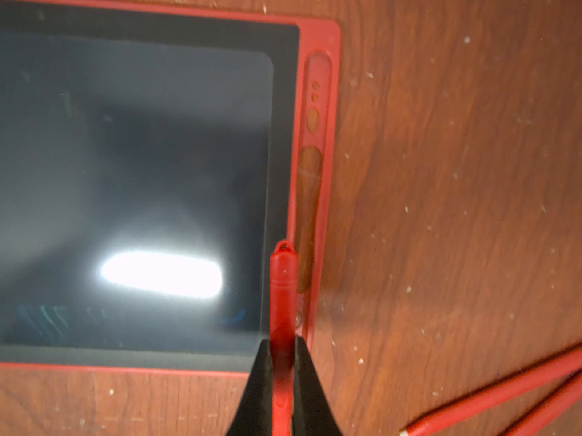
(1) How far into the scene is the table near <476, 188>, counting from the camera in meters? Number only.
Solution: 0.107
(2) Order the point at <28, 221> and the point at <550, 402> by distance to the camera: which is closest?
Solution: point at <28, 221>
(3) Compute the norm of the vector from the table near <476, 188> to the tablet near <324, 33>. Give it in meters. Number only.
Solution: 0.086
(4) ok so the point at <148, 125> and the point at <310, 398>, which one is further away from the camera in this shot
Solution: point at <148, 125>
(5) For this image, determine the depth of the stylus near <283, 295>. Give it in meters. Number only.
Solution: 0.080
